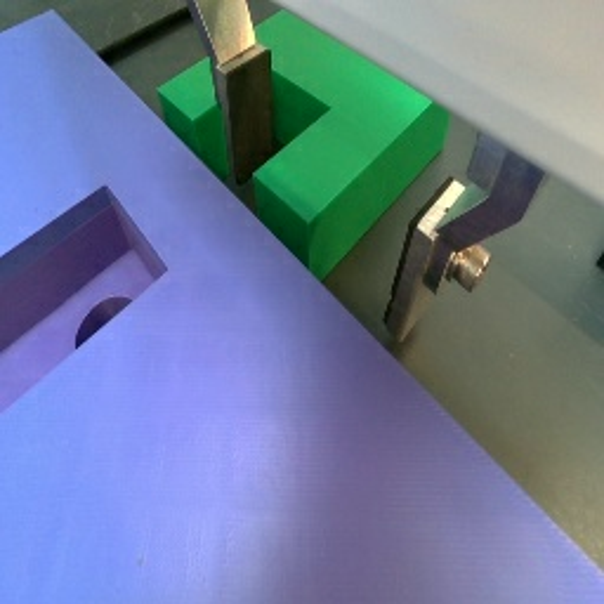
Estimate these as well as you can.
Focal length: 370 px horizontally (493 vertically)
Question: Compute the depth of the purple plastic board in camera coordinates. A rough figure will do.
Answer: 7 cm

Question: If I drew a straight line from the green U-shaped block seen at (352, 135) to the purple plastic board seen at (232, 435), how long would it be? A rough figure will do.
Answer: 11 cm

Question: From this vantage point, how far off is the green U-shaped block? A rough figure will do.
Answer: 15 cm

